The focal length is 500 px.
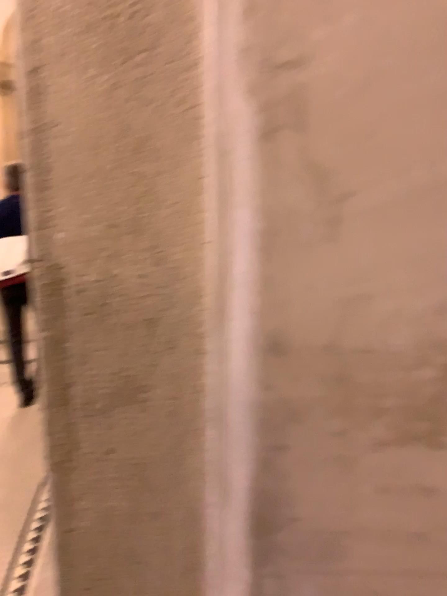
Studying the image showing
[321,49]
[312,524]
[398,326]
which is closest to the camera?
[321,49]

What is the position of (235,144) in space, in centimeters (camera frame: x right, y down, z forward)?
(1, -12, 38)

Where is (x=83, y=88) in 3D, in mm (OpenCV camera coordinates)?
(-121, -179, 432)

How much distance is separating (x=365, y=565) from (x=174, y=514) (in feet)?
0.66

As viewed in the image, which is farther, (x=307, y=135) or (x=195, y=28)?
(x=195, y=28)

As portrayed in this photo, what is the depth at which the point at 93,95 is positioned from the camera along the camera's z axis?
1.42ft

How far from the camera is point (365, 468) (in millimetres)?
408

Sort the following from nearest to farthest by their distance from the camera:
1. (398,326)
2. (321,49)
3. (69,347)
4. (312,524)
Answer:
(321,49)
(398,326)
(312,524)
(69,347)

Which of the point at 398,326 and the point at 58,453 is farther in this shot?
the point at 58,453

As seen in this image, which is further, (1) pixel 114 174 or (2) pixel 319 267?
(1) pixel 114 174

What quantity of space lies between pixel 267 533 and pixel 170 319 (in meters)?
0.21

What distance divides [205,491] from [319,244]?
0.30 metres

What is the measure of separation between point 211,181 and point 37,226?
6.7 inches

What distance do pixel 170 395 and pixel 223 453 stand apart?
84 mm

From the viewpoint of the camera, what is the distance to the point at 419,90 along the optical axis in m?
0.35

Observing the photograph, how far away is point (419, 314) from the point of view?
0.38 meters

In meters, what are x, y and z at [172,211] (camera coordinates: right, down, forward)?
(-0.05, -0.08, 0.47)

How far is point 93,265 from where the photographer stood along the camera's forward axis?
463 mm

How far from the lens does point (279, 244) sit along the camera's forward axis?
15.2 inches

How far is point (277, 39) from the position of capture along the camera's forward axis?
0.36 m

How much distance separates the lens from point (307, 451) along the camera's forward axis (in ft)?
1.35

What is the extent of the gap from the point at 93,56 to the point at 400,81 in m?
0.25

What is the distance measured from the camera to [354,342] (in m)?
0.39
